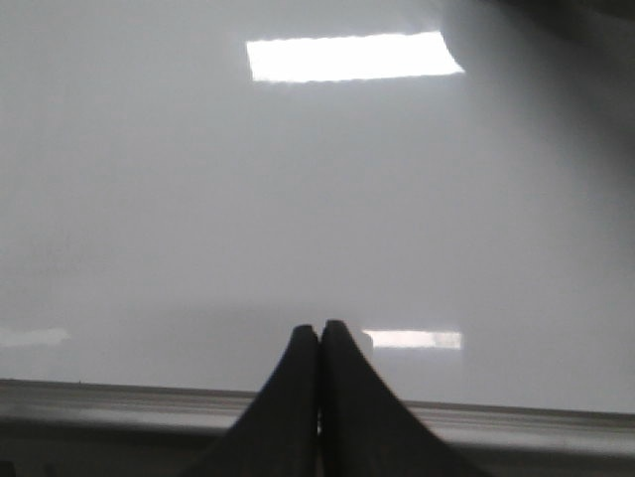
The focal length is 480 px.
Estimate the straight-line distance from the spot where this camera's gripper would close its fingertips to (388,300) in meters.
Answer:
0.127

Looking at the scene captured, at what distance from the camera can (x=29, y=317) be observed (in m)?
0.244

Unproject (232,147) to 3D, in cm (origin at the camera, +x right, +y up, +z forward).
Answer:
(-4.7, 4.3, 25.9)

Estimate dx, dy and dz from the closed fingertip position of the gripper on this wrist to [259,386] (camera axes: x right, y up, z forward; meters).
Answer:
(-0.030, -0.043, 0.115)

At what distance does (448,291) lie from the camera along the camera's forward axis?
0.239 meters

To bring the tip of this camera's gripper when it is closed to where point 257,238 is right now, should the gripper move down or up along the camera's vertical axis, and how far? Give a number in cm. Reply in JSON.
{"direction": "up", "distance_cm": 2.6}

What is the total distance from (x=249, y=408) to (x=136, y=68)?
9.60 inches

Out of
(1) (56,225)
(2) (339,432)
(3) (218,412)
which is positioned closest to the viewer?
(2) (339,432)

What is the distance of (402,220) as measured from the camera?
247mm

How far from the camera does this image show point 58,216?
25.5cm

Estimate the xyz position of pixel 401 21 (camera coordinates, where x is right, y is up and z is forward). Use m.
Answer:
(0.044, 0.115, 0.271)

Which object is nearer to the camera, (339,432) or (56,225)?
(339,432)

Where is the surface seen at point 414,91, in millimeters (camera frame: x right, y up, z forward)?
(50, 73, 262)

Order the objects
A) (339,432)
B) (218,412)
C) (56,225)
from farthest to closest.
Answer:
(56,225) > (218,412) > (339,432)

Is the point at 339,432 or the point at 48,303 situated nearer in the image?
the point at 339,432

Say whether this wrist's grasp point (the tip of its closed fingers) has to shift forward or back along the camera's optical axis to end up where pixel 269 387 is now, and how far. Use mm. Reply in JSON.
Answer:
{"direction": "back", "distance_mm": 33}

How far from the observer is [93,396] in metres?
0.233

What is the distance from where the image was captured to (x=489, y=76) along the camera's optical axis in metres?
0.263

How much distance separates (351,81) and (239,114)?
0.208ft

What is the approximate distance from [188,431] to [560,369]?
6.90 inches

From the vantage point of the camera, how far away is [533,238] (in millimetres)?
243

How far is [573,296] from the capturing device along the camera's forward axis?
0.774 ft

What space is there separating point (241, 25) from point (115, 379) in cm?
19.8

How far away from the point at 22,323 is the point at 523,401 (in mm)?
244

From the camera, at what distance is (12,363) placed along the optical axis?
23.9cm

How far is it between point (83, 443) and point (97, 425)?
0.066ft

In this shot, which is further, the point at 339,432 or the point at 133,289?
the point at 133,289
